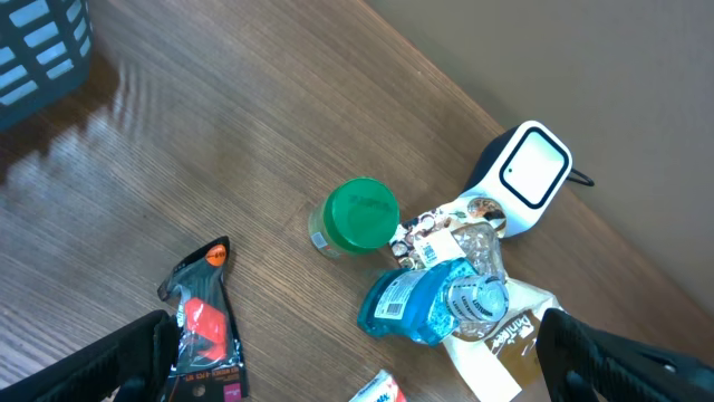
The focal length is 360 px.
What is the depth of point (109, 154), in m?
0.332
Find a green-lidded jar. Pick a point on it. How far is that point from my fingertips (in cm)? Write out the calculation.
Where the fingertips would meet: pixel (354, 330), depth ≈ 9.5 cm
Green-lidded jar: pixel (353, 221), depth ≈ 31.6 cm
Ahead = object depth - fingertip depth = 31.6 - 9.5 = 22.1 cm
Right of the fingertips ≈ -0.3 cm
Down from the fingertips ≈ -1.7 cm
Total distance = √(ahead² + right² + down²) = √(22.1² + (-0.3)² + (-1.7)²) = 22.2 cm
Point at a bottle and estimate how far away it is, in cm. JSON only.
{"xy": [417, 305], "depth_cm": 28.2}
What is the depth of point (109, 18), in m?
0.362
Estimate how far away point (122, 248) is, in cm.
31.7
